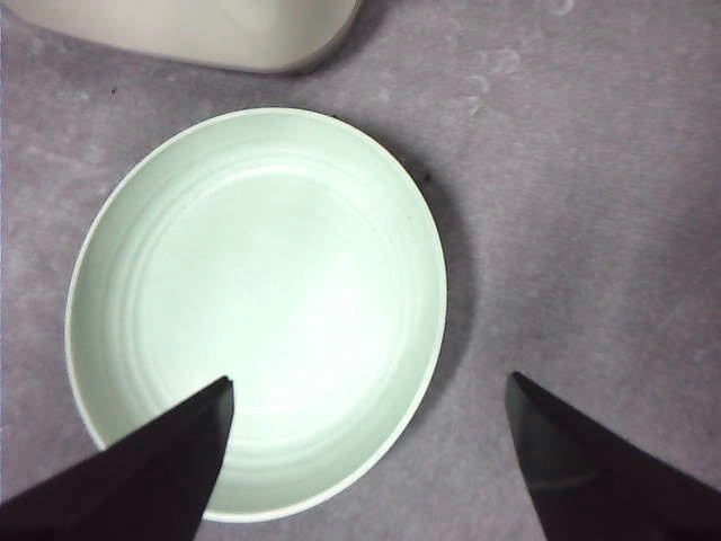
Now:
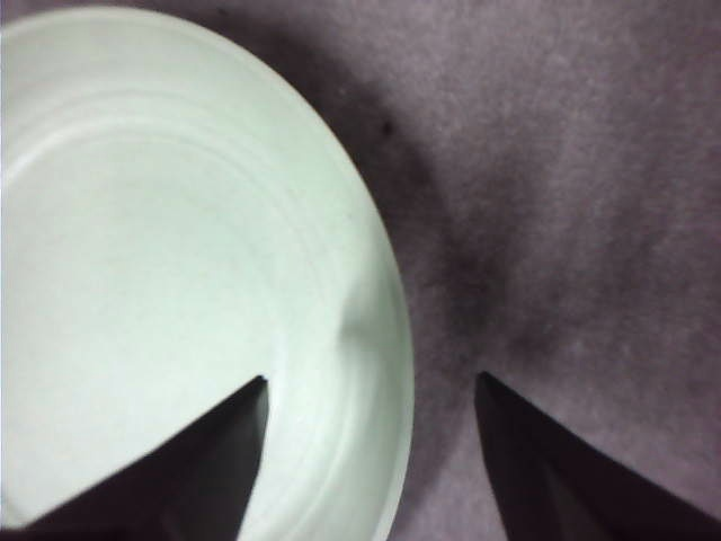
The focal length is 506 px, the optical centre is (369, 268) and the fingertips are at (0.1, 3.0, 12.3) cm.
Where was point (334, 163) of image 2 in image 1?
[405, 186]
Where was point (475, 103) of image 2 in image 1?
[476, 165]
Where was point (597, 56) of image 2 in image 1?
[539, 144]
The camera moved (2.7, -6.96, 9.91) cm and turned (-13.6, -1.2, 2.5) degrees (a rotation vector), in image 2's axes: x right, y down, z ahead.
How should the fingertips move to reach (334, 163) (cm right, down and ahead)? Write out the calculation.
In image 1: (405, 186)
Lens distortion: small
Corrected for the turn = (405, 186) rotated by (13.6, 1.2, -2.5) degrees = (412, 53)
Shift in y = 53 - 163 = -110 px
Pixels from centre = 53 - 268 = -215 px
Depth = (focal length * move down - pixels from centre * move ahead) / shift = (506 * (-6.96) - (-215) * 9.91) / (-110) = (-3521.76 - (-2130.65)) / (-110) = -1391.11 / (-110) = 12.6 cm
Right of the camera = (x - centre x) * depth / focal length = (334 - 369) * 12.6 / 506 = -0.9 cm
Down from the camera = (y - centre y) * depth / focal length = (163 - 268) * 12.6 / 506 = -2.6 cm
From the fingertips = (right, down, depth) - fingertips = (-0.9, -2.6, 12.6) - (0.1, 3.0, 12.3) = (-1.0, -5.6, 0.3) cm
Between the fingers? no
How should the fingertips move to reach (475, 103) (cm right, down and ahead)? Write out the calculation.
In image 1: (476, 165)
Lens distortion: small
Corrected for the turn = (476, 165) rotated by (13.6, 1.2, -2.5) degrees = (489, 25)
Shift in y = 25 - 103 = -78 px
Pixels from centre = 25 - 268 = -243 px
Depth = (focal length * move down - pixels from centre * move ahead) / shift = (506 * (-6.96) - (-243) * 9.91) / (-78) = (-3521.76 - (-2408.13)) / (-78) = -1113.63 / (-78) = 14.3 cm
Right of the camera = (x - centre x) * depth / focal length = (475 - 369) * 14.3 / 506 = 3.0 cm
Down from the camera = (y - centre y) * depth / focal length = (103 - 268) * 14.3 / 506 = -4.7 cm
From the fingertips = (right, down, depth) - fingertips = (3.0, -4.7, 14.3) - (0.1, 3.0, 12.3) = (2.9, -7.7, 2.0) cm
Between the fingers? no
